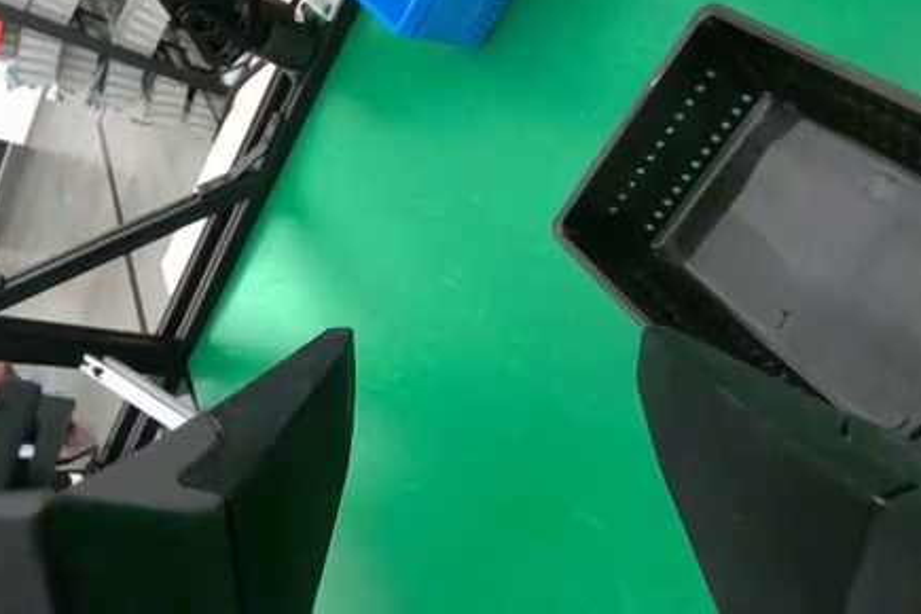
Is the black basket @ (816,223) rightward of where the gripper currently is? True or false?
True

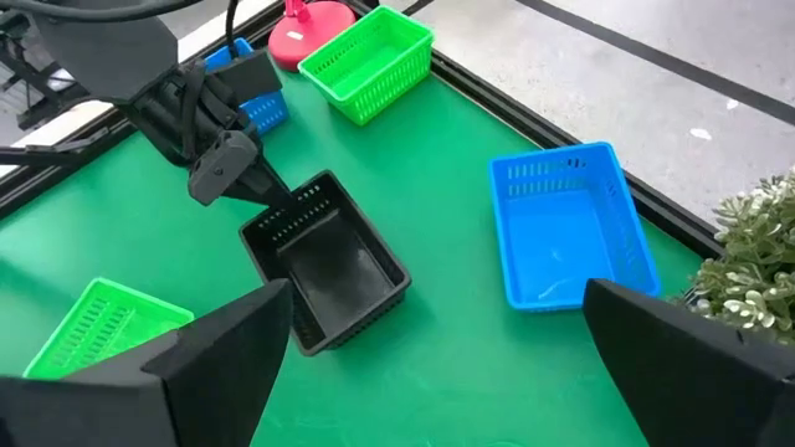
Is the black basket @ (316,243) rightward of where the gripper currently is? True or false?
False

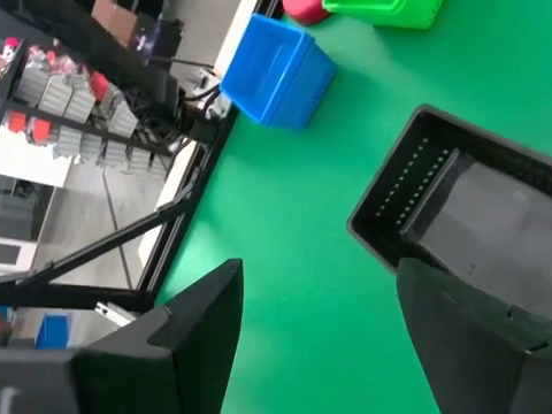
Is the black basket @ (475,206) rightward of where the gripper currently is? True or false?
True

